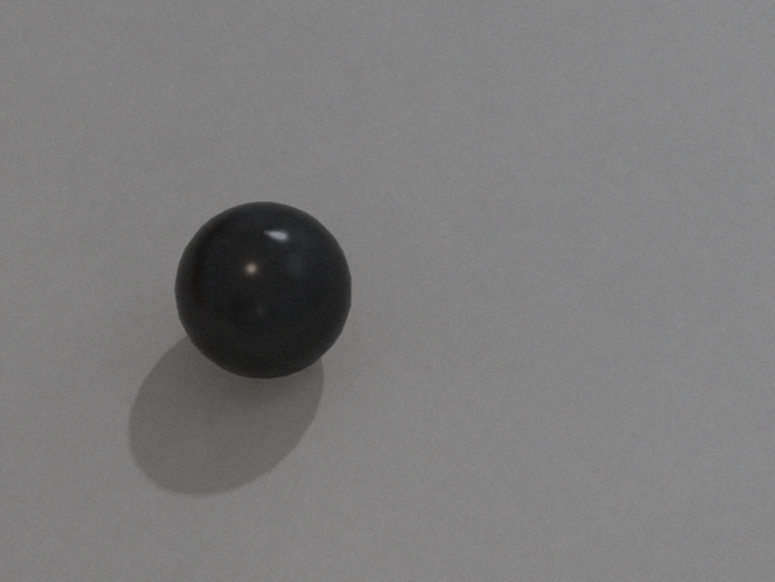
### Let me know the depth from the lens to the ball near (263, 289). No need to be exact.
Roughly 16in

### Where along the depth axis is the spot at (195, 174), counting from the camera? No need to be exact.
Roughly 18in

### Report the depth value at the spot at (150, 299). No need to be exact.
Roughly 17in

